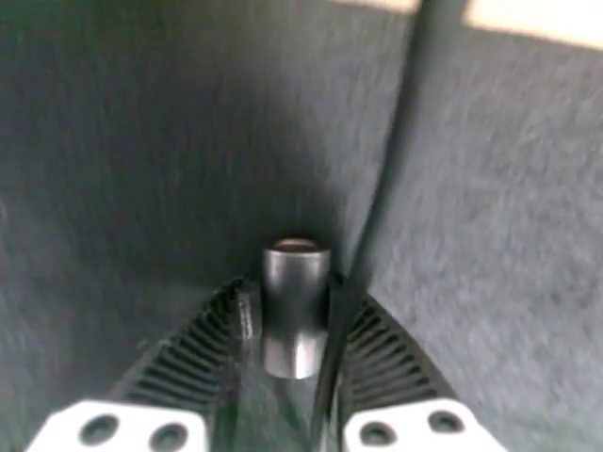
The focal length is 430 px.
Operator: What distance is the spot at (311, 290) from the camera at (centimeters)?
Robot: Approximately 11.4 cm
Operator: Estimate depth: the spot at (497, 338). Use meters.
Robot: Approximately 0.133 m
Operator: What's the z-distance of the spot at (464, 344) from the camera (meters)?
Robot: Approximately 0.135 m
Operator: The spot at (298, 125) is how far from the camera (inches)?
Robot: Approximately 4.9 in
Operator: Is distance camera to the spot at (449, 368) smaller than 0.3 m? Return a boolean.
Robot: True
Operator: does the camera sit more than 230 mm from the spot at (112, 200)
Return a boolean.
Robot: False
